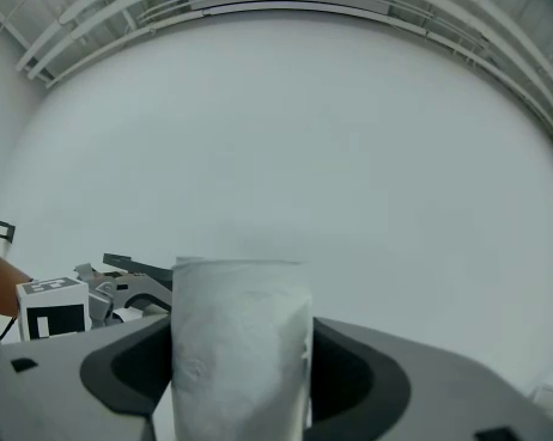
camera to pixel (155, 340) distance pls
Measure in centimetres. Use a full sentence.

Pixel (155, 340) is at a depth of 6.2 cm.

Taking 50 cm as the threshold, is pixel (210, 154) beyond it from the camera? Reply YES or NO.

NO

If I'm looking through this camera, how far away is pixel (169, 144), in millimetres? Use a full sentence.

Seen from the camera, pixel (169, 144) lies at a depth of 439 mm.

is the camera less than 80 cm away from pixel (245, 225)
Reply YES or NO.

YES

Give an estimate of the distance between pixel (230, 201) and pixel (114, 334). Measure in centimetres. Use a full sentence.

From pixel (230, 201) to pixel (114, 334) it is 35.3 cm.

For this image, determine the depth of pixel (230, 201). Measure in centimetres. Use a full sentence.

Pixel (230, 201) lies at roughly 39.0 cm from the camera.

